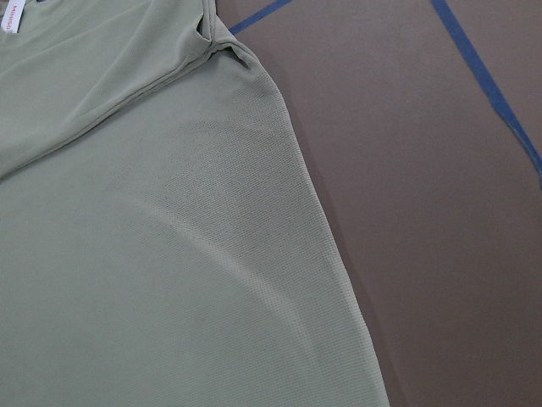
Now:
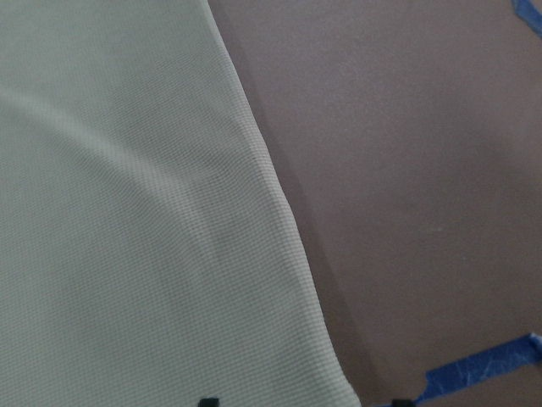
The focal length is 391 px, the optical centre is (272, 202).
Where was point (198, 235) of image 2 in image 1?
[303, 341]
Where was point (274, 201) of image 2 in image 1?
[357, 325]
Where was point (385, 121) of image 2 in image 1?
[437, 268]
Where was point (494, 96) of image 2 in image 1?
[519, 258]
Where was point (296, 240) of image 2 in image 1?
[373, 355]
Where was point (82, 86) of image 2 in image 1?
[211, 213]
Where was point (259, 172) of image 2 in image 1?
[345, 301]
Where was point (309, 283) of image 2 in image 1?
[382, 387]
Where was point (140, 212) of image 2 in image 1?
[261, 318]
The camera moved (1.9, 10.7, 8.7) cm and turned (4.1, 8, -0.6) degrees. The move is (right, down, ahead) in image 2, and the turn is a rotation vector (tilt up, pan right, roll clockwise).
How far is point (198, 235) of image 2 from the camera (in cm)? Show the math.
Match in image 1: (303, 341)
Lens distortion: small
Corrected for the turn = (303, 341) rotated by (-4.1, -8, 0.6) degrees = (247, 373)
Parallax in y = 373 - 235 = 138 px
Pixels from centre = 373 - 202 = 171 px
Depth = (focal length × move down - pixels from centre × move ahead) / parallax = (391 × 10.7 - 171 × 8.7) / 138 = (4183.7 - 1487.7) / 138 = 2696 / 138 = 19.5 cm
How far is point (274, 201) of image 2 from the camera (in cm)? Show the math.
Match in image 1: (357, 325)
Lens distortion: small
Corrected for the turn = (357, 325) rotated by (-4.1, -8, 0.6) degrees = (301, 354)
Parallax in y = 354 - 201 = 153 px
Pixels from centre = 354 - 202 = 152 px
Depth = (focal length × move down - pixels from centre × move ahead) / parallax = (391 × 10.7 - 152 × 8.7) / 153 = (4183.7 - 1322.4) / 153 = 2861.3 / 153 = 18.7 cm
